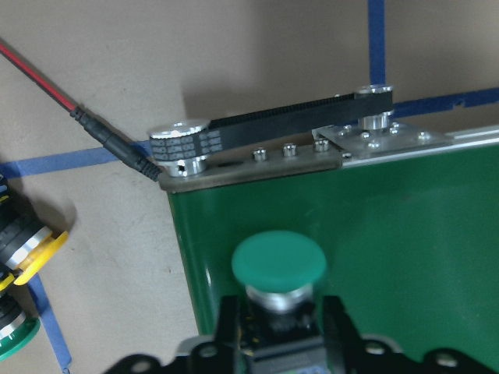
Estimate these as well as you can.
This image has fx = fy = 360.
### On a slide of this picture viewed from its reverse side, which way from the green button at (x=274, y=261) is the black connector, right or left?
Right.

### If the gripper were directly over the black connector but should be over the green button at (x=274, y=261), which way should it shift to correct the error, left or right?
Right.

